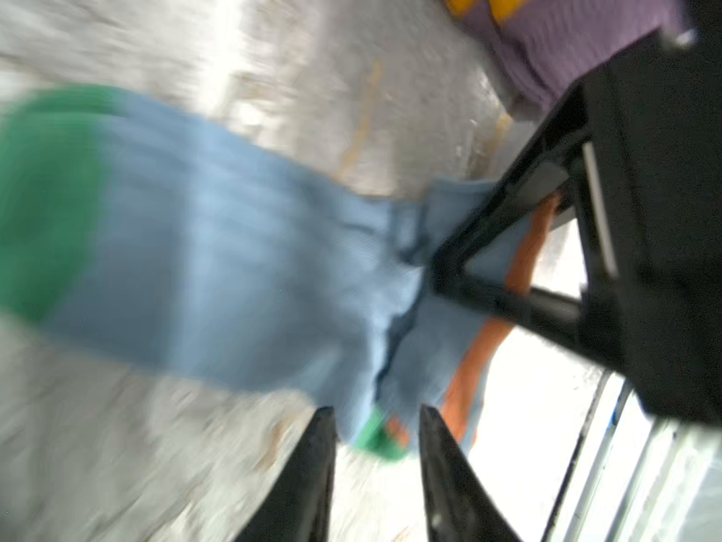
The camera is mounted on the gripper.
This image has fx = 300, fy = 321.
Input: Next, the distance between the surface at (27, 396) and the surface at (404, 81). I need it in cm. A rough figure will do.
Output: 20 centimeters
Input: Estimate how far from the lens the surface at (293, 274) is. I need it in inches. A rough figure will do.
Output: 5 inches
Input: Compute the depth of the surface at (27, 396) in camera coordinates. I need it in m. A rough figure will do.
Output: 0.14 meters
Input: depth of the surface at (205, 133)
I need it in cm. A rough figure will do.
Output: 12 centimeters
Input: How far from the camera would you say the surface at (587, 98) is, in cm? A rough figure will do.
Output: 6 centimeters
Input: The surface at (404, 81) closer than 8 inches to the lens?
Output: Yes
